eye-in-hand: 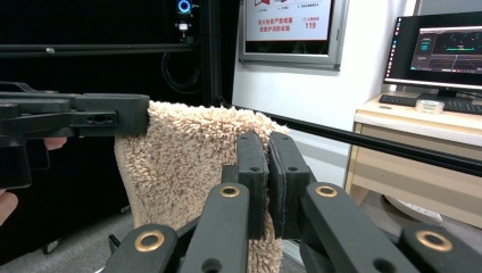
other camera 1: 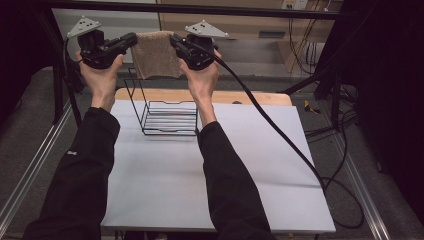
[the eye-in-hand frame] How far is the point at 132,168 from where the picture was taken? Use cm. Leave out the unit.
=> 16.4
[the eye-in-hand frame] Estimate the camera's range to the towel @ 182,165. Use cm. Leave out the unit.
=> 16.2
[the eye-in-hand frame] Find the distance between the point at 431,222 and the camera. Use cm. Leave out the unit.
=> 140.1
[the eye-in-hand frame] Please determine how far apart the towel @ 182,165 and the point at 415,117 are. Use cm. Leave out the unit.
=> 119.1
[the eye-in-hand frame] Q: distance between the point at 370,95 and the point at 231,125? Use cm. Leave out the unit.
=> 139.6
